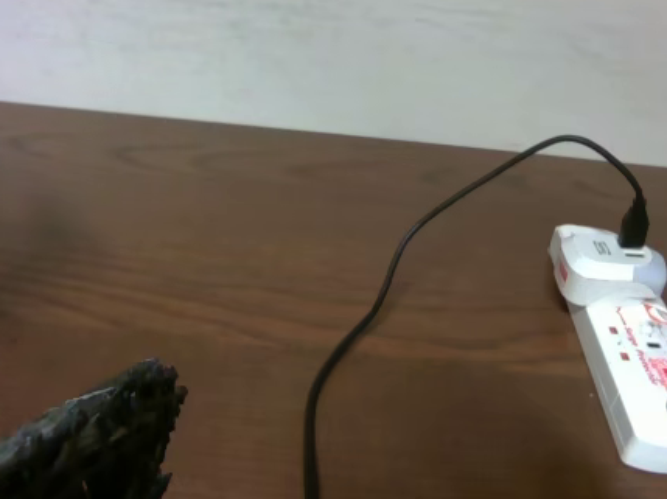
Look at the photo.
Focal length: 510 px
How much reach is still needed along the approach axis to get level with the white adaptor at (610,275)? About 8.4 inches.
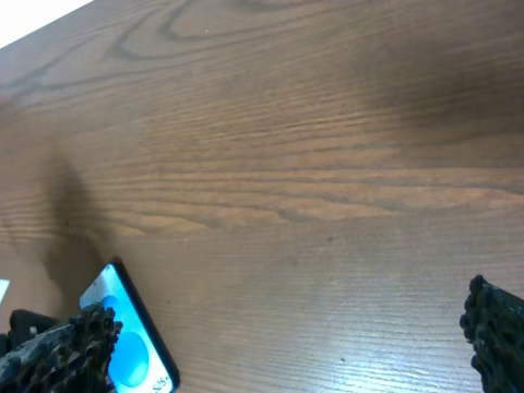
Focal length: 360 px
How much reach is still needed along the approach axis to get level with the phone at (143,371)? About 6.8 inches.
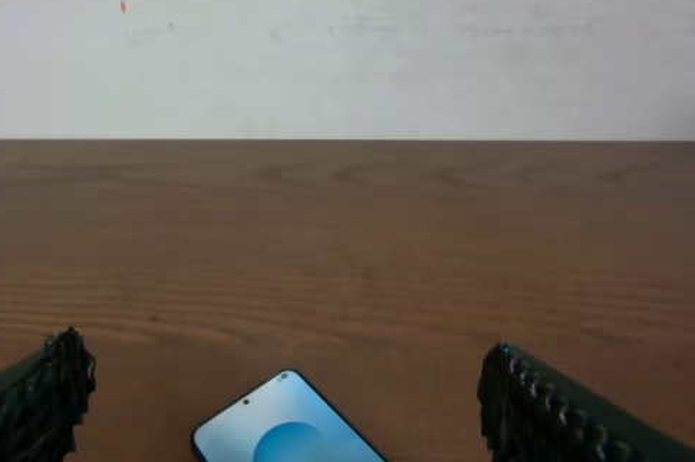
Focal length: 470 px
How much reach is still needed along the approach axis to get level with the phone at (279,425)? About 4.2 inches.
